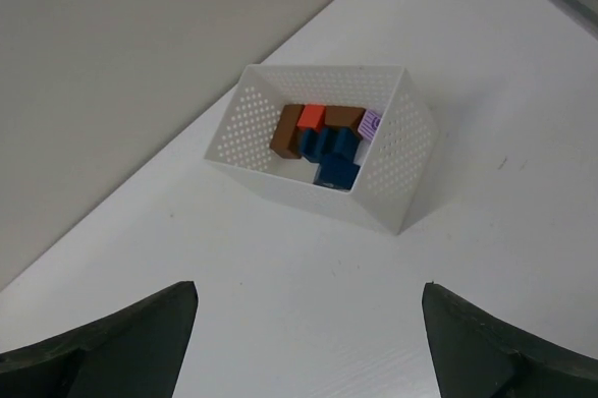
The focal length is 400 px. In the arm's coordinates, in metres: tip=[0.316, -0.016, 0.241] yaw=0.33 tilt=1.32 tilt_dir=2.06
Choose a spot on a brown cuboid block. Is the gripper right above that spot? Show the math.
Brown cuboid block: at (339, 116)
Where the gripper would land: (465, 358)
Gap right in the image ~ -0.087 m
Gap up in the image ~ 0.254 m
Image right, in the arm's axes = (cos(yaw), sin(yaw)) = (cos(0.33), sin(0.33)) = (0.946, 0.324)
Image up, in the arm's axes = (-sin(yaw), cos(yaw)) = (-0.324, 0.946)
Move = gap right * image right + gap up * image up = -0.087 * (0.946, 0.324) + 0.254 * (-0.324, 0.946) = (-0.165, 0.212) m
Goal = tip + move = (0.316, -0.016) + (-0.165, 0.212) = (0.151, 0.196) m
Length of the move = sqrt((-0.165)**2 + 0.212**2) = 0.269 m
Lined up (within 0.02 m)? 0.269 >= 0.02, so no
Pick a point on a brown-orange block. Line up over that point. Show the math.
Brown-orange block: at (285, 145)
Where the gripper would land: (465, 358)
Gap right in the image ~ -0.163 m
Gap up in the image ~ 0.249 m
Image right, in the arm's axes = (cos(yaw), sin(yaw)) = (cos(0.33), sin(0.33)) = (0.946, 0.324)
Image up, in the arm's axes = (-sin(yaw), cos(yaw)) = (-0.324, 0.946)
Move = gap right * image right + gap up * image up = -0.163 * (0.946, 0.324) + 0.249 * (-0.324, 0.946) = (-0.235, 0.183) m
Goal = tip + move = (0.316, -0.016) + (-0.235, 0.183) = (0.081, 0.167) m
Length of the move = sqrt((-0.235)**2 + 0.183**2) = 0.298 m
Lined up already (within 0.02 m)? 0.298 >= 0.02, so no
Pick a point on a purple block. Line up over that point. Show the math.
Purple block: at (369, 122)
Where the gripper would land: (465, 358)
Gap right in the image ~ -0.055 m
Gap up in the image ~ 0.234 m
Image right, in the arm's axes = (cos(yaw), sin(yaw)) = (cos(0.33), sin(0.33)) = (0.946, 0.324)
Image up, in the arm's axes = (-sin(yaw), cos(yaw)) = (-0.324, 0.946)
Move = gap right * image right + gap up * image up = -0.055 * (0.946, 0.324) + 0.234 * (-0.324, 0.946) = (-0.128, 0.204) m
Goal = tip + move = (0.316, -0.016) + (-0.128, 0.204) = (0.188, 0.188) m
Length of the move = sqrt((-0.128)**2 + 0.204**2) = 0.241 m
Lined up already (within 0.02 m)? 0.241 >= 0.02, so no
